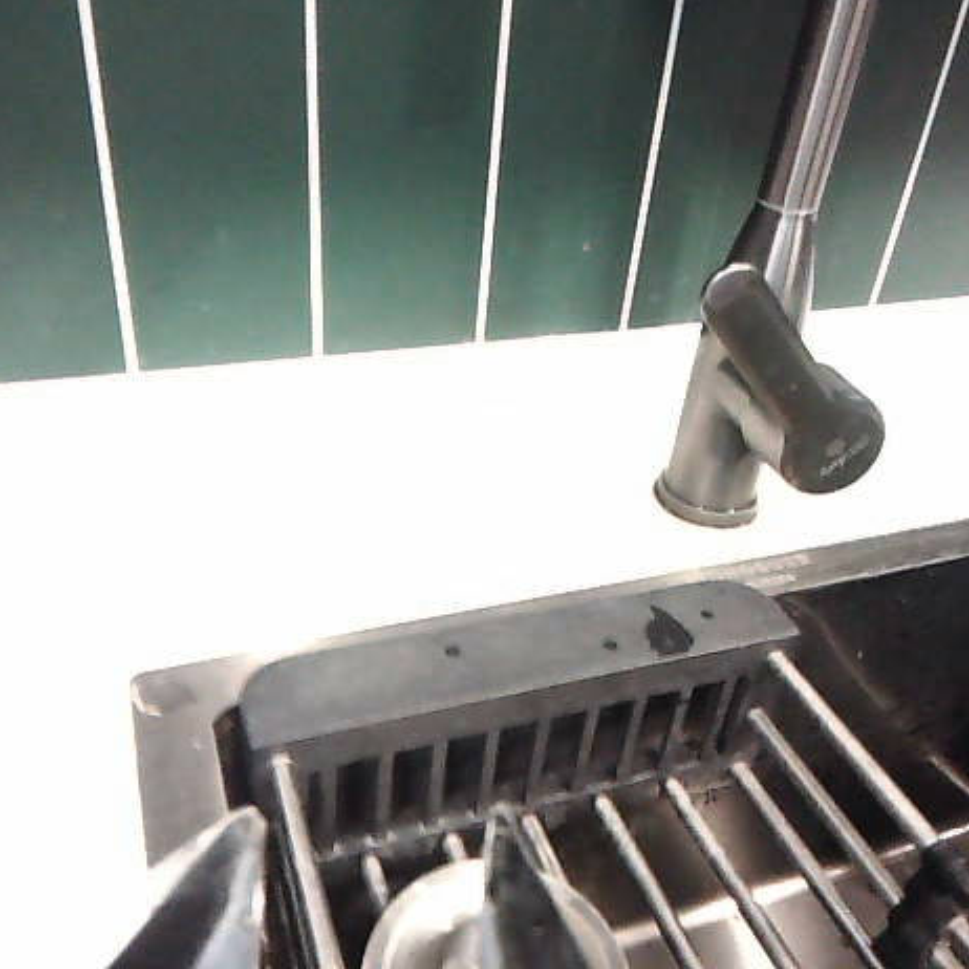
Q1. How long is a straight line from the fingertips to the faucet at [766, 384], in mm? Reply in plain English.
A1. The Euclidean distance from the gripper fingertips to the faucet at [766, 384] is 288 millimeters.

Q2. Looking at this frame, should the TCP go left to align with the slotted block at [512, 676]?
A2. No.

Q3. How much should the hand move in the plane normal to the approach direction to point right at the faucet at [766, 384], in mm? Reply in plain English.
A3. The alignment correction needed for the faucet at [766, 384] in the gripper's frame is 116 millimeters right and 63 millimeters down.

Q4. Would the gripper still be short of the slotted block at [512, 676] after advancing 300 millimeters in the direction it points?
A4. No.

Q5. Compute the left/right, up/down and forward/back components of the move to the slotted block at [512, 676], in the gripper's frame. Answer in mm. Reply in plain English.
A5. The fingertips will meet the slotted block at [512, 676] after a gripper-frame move of 24 millimeters right, 148 millimeters down and 194 millimeters forward.

